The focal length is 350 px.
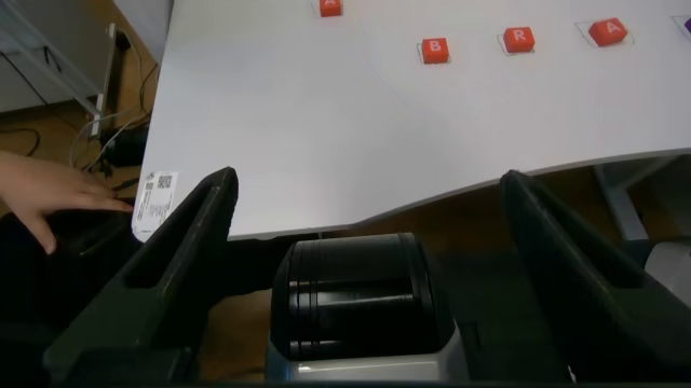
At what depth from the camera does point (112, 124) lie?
1365mm

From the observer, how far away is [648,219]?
3.367 feet

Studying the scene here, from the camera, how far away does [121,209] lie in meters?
0.519

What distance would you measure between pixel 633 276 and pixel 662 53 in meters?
0.534

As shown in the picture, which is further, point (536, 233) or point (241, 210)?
point (241, 210)

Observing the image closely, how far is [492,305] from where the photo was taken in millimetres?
315

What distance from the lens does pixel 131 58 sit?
5.037 ft

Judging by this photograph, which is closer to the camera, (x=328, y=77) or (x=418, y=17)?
(x=328, y=77)

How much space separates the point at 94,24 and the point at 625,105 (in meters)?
1.727

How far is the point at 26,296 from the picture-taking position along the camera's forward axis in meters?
0.488

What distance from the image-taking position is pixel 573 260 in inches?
3.29

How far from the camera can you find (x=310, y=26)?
0.503 meters

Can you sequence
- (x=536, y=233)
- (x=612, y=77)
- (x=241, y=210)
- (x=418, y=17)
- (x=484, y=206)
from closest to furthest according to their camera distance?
(x=536, y=233) < (x=241, y=210) < (x=612, y=77) < (x=418, y=17) < (x=484, y=206)

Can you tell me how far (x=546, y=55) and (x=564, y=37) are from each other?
0.044 m

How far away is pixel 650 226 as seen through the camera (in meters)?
1.017

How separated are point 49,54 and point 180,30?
998 mm

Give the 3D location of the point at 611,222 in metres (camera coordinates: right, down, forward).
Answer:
(0.827, 0.090, 1.047)

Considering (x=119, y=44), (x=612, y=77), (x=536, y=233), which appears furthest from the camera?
(x=119, y=44)

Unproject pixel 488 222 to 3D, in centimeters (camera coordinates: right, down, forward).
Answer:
(47.0, 9.3, 109.2)

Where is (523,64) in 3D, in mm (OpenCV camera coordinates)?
(237, -166, 446)

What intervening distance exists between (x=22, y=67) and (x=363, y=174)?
140.3cm

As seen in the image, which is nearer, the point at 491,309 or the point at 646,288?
the point at 646,288

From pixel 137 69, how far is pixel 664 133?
1734 millimetres
